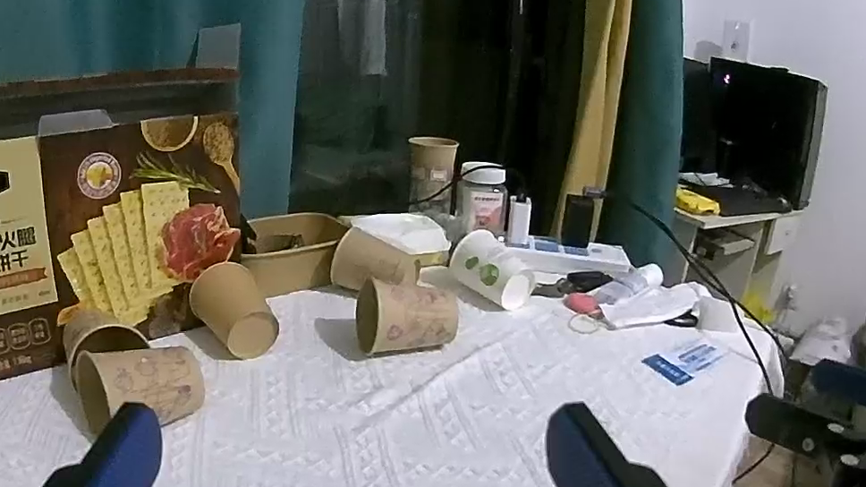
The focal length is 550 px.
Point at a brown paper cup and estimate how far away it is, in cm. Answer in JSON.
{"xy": [225, 296], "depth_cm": 50.6}
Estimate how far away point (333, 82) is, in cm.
149.1
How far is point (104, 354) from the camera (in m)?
0.37
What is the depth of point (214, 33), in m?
0.54
